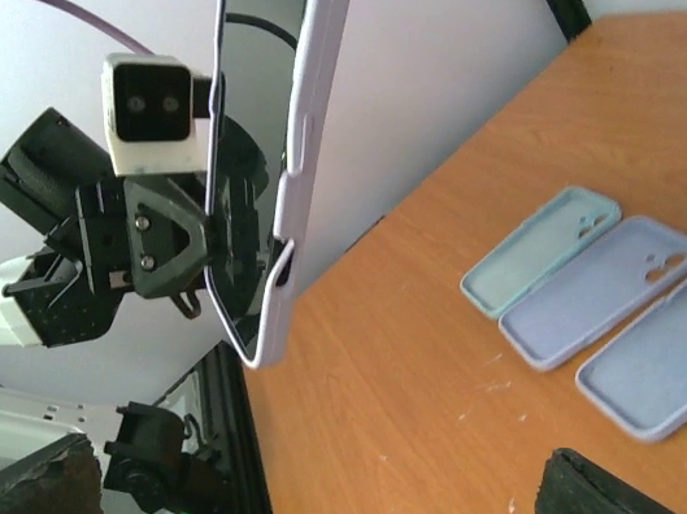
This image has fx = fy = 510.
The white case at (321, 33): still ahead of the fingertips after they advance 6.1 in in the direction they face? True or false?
false
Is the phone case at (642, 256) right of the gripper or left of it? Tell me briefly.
From what I can see, right.
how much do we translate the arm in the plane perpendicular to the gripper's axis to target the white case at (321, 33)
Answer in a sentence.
Slide 0.1 in to the left and 2.8 in up.
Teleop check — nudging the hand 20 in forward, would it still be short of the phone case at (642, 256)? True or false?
false
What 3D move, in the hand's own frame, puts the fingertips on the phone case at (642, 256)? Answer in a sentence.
In the end effector's own frame, reaching the phone case at (642, 256) takes a move of 10.2 in to the right, 3.7 in down and 12.2 in forward.
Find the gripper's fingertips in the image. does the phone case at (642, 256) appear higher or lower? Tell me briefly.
In the image, the phone case at (642, 256) appears higher than the gripper's fingertips.
